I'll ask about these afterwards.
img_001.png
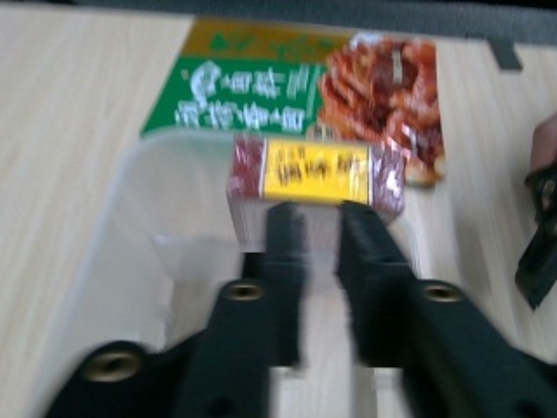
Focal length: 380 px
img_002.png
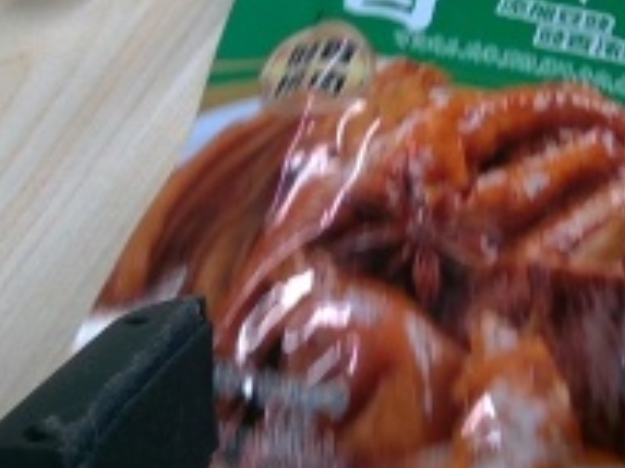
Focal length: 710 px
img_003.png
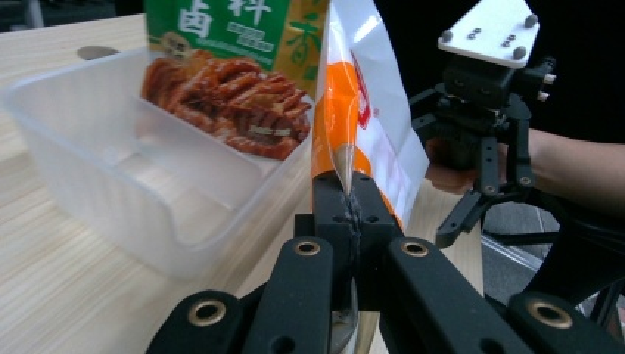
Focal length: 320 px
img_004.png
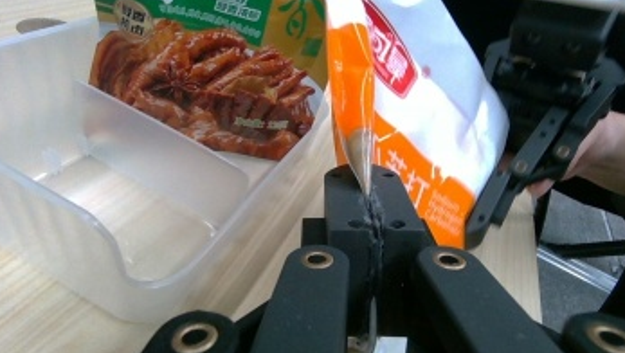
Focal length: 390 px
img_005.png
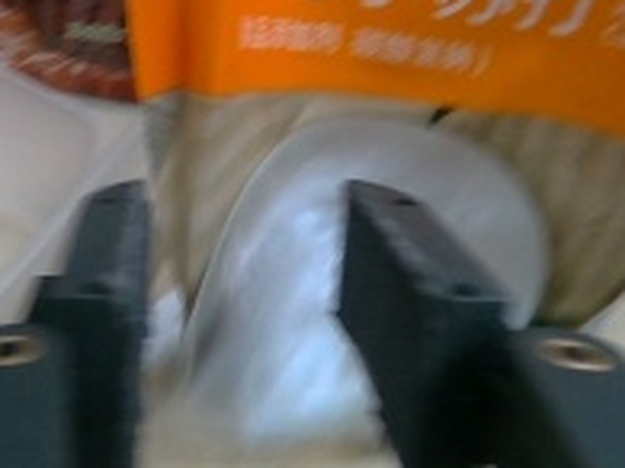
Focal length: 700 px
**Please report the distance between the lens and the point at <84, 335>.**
7.7 cm

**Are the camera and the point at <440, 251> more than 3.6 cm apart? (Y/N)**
Y

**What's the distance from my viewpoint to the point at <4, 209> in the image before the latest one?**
17.6 cm

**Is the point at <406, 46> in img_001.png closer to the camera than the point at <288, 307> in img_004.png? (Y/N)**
N

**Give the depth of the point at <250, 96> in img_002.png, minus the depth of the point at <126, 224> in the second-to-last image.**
-9.2 cm

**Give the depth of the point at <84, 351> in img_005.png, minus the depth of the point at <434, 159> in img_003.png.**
-21.5 cm

